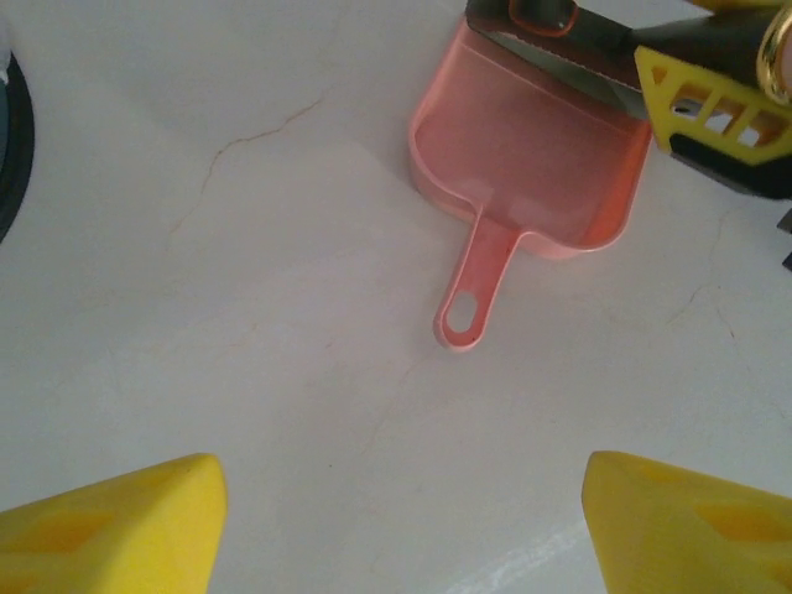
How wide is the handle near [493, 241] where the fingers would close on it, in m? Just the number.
0.023

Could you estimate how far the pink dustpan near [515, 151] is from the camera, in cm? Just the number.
30.5

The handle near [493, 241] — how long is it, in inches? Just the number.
2.9

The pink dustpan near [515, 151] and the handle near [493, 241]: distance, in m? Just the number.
0.073

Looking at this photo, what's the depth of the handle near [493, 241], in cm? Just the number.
27.1

